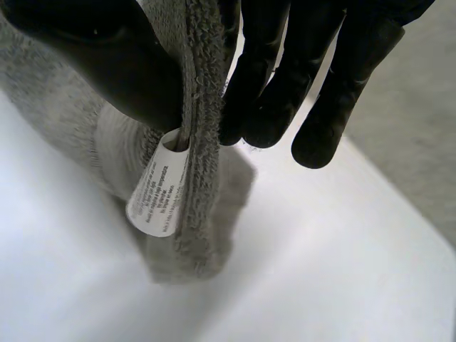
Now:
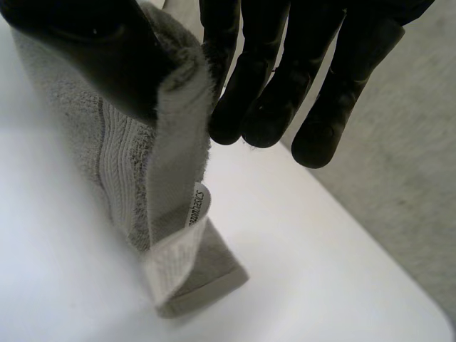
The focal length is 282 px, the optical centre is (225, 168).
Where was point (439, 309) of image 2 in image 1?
[450, 245]
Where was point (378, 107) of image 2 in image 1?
[402, 38]
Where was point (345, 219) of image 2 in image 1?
[360, 161]
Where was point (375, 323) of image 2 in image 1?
[389, 258]
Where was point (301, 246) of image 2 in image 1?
[316, 188]
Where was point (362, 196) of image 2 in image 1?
[378, 137]
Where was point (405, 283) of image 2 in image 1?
[418, 222]
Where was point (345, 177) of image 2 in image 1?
[361, 117]
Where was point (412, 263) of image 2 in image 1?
[426, 202]
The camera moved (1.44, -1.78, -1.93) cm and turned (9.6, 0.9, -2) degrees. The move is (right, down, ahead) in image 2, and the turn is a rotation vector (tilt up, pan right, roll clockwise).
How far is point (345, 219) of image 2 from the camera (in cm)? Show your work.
Same point in image 1: (360, 161)
Lens distortion: small
With the camera's turn undone = (360, 161) rotated by (-9.6, -0.9, 2) degrees = (355, 213)
Parallax in x = 355 - 345 = 10 px
Pixels from centre = 355 - 225 = 130 px
Depth = (focal length * move right - pixels from centre * move ahead) / parallax = (282 * 1.44 - 130 * (-1.93)) / 10 = (406.08 - (-250.9)) / 10 = 656.98 / 10 = 65.7 cm
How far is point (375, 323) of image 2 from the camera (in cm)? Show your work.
Same point in image 1: (389, 258)
Lens distortion: small
With the camera's turn undone = (389, 258) rotated by (-9.6, -0.9, 2) degrees = (391, 319)
Parallax in x = 391 - 375 = 16 px
Pixels from centre = 391 - 225 = 166 px
Depth = (focal length * move right - pixels from centre * move ahead) / parallax = (282 * 1.44 - 166 * (-1.93)) / 16 = (406.08 - (-320.38)) / 16 = 726.46 / 16 = 45.4 cm
